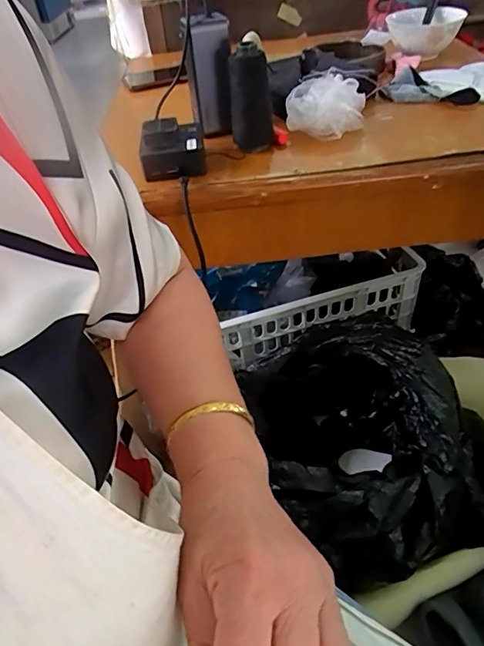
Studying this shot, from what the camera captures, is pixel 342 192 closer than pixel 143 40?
Yes

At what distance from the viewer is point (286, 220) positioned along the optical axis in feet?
1.911

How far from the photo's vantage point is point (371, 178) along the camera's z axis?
0.535 m

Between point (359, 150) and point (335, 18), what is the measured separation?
62.3 centimetres

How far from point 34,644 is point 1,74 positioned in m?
0.238

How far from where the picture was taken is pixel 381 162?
0.549 metres

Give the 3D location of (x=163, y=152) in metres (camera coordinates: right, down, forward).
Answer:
(-0.089, -0.192, 0.546)

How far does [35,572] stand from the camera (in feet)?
0.627

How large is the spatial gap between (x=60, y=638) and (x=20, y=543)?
0.180 ft

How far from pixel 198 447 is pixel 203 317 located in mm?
114

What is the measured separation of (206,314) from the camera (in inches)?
15.00

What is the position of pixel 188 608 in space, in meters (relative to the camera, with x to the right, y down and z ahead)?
(-0.026, 0.139, 0.236)

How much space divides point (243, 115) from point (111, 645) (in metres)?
0.521

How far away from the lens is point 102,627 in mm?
211

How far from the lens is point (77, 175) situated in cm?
23.3

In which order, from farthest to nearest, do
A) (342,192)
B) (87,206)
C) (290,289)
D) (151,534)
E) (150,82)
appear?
1. (150,82)
2. (290,289)
3. (342,192)
4. (87,206)
5. (151,534)

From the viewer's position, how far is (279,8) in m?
1.036

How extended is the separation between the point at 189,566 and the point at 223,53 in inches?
22.01

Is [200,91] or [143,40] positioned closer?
[200,91]

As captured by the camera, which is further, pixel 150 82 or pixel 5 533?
pixel 150 82

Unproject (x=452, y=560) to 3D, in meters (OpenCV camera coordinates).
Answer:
(0.288, 0.324, 0.663)

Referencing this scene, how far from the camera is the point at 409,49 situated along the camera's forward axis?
809mm

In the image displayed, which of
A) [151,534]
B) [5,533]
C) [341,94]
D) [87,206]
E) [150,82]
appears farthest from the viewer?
[150,82]
